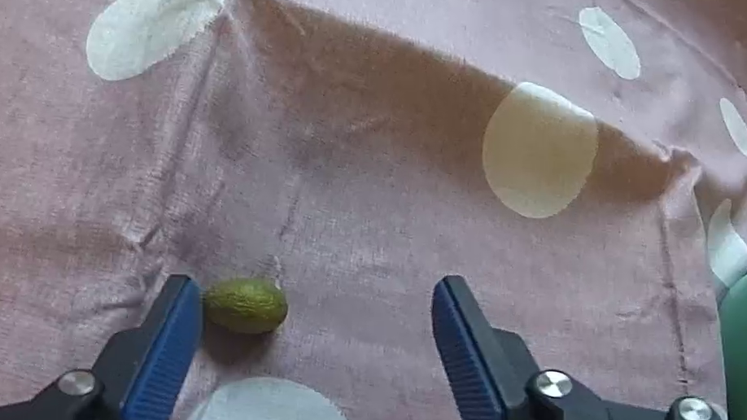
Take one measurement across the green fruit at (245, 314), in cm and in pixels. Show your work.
Actual span ≈ 1.7 cm
Edges: (245, 278), (245, 334)
Span in pixels = 334 - 278 = 56 px
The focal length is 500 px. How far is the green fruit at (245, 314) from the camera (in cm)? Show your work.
Distance = focal length · actual span / span in pixels = 500 · 1.7 / 56 = 15.2 cm
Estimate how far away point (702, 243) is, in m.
0.21
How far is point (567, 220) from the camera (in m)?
0.22
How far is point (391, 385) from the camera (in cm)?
16.3
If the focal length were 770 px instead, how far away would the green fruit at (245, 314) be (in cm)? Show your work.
Distance = focal length · actual span / span in pixels = 770 · 1.7 / 56 = 23.4 cm
